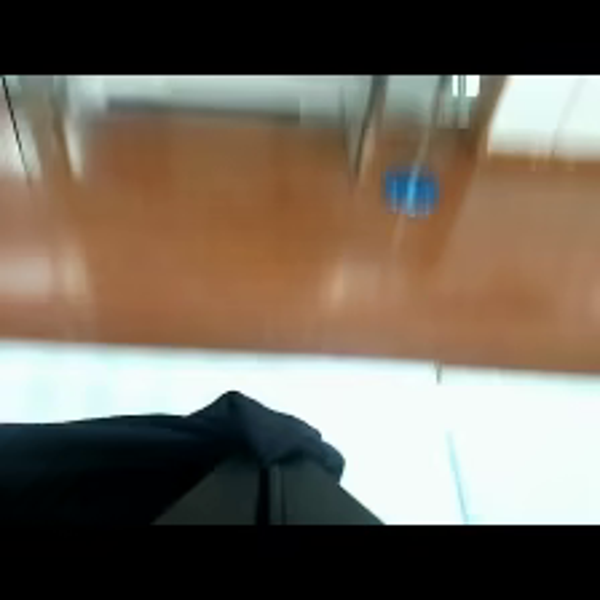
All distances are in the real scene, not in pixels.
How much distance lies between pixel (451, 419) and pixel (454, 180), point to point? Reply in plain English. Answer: Straight-line distance, pixel (451, 419) to pixel (454, 180): 59.8 centimeters.
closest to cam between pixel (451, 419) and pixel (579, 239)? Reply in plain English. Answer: From the camera's viewpoint, the closer of pixel (451, 419) and pixel (579, 239) is pixel (451, 419).
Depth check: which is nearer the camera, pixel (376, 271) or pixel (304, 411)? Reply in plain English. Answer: Between pixel (304, 411) and pixel (376, 271), the nearer to the camera turns out to be pixel (304, 411).
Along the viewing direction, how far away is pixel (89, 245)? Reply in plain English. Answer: The depth of pixel (89, 245) is 105.0 centimeters.
